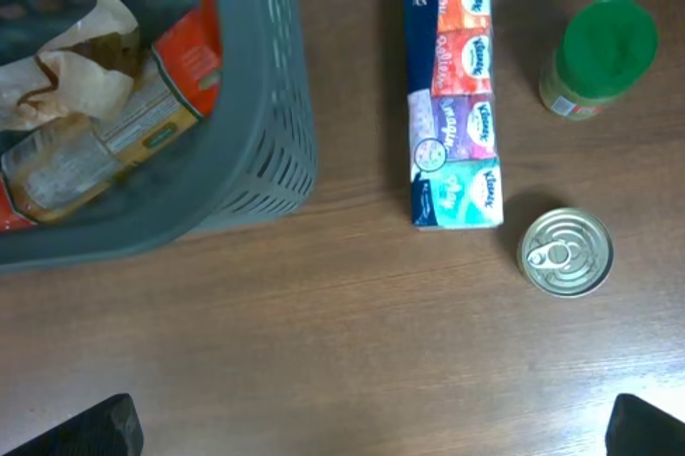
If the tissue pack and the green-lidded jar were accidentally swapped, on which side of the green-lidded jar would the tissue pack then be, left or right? right
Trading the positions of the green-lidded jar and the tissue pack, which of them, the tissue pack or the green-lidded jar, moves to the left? the green-lidded jar
